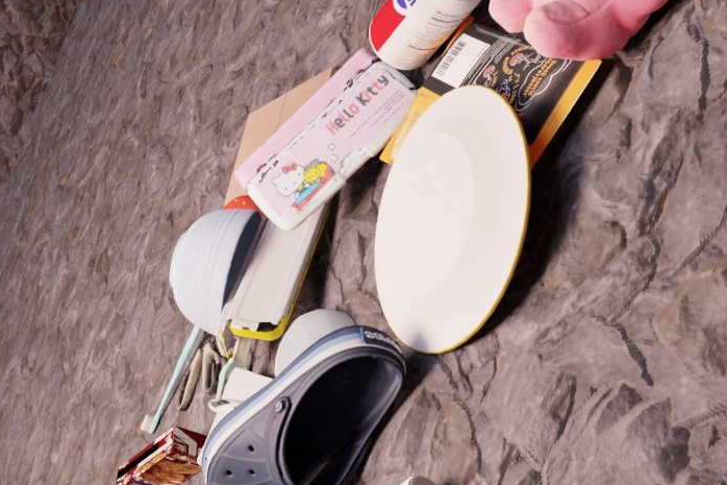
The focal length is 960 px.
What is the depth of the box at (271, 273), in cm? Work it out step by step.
Opposite edges: (319, 207), (243, 365)
Physical size ≈ 19.1 cm
Apparent size = √((319 − 243)² + (365 − 207)²) = 175 px
Depth = focal length × physical size / apparent size = 960 × 19.1 / 175 = 104.8 cm
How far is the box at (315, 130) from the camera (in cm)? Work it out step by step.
Opposite edges: (258, 210), (400, 72)
Physical size ≈ 20.9 cm
Apparent size = √((400 − 258)² + (210 − 72)²) = 198 px
Depth = focal length × physical size / apparent size = 960 × 20.9 / 198 = 101.3 cm
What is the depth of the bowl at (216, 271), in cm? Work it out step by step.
Opposite edges: (250, 209), (200, 329)
Physical size ≈ 14.4 cm
Apparent size = √((250 − 200)² + (329 − 209)²) = 130 px
Depth = focal length × physical size / apparent size = 960 × 14.4 / 130 = 106.3 cm
